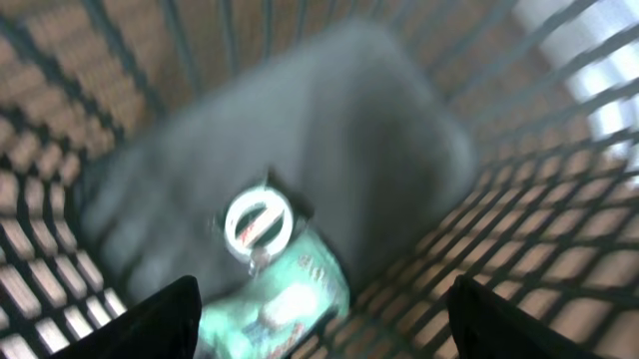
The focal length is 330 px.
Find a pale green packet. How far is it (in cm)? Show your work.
Position in the image: (256, 323)
Endpoints: (253, 280), (298, 340)
Span in pixels = √((298 - 253)² + (340 - 280)²) = 75 px
Physical span ≈ 6.0 cm
Depth = focal length × physical span / span in pixels = 330 × 6.0 / 75 = 26.4 cm
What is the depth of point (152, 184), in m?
0.28
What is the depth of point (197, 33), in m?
0.23
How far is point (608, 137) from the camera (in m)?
0.24
